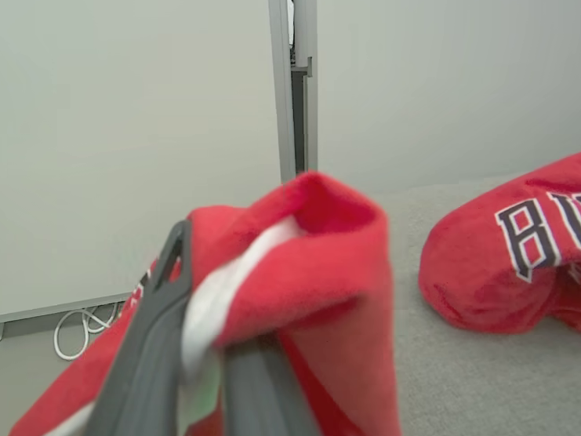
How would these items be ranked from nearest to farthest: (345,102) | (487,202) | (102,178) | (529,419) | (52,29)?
(529,419)
(487,202)
(52,29)
(102,178)
(345,102)

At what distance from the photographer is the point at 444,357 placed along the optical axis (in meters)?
0.289

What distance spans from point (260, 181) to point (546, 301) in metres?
0.536

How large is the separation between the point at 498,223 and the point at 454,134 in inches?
23.61

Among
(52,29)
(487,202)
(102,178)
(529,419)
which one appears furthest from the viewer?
(102,178)

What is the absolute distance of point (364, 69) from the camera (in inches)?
28.28

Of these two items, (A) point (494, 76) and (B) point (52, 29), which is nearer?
(B) point (52, 29)

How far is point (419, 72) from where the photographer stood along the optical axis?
0.749 m

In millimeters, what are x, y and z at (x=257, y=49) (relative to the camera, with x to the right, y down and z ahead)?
(-56, -286, 649)

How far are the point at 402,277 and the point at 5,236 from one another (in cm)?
70.9

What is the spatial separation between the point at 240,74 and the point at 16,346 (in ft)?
2.476

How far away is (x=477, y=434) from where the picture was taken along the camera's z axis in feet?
0.795

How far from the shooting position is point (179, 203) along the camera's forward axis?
0.729 metres

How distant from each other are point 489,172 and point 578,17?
31.0 centimetres

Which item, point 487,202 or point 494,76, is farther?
point 494,76

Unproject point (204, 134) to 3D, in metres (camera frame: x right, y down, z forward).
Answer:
(-0.157, -0.153, 0.685)

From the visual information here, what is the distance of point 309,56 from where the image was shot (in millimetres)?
682

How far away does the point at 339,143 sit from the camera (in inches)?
30.43

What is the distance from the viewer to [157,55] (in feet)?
1.976

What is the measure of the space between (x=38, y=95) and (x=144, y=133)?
7.44 inches

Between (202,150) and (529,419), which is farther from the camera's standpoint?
(202,150)

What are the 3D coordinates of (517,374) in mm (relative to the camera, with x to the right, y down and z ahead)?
(139, 98, 271)

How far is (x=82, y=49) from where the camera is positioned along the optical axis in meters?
0.562
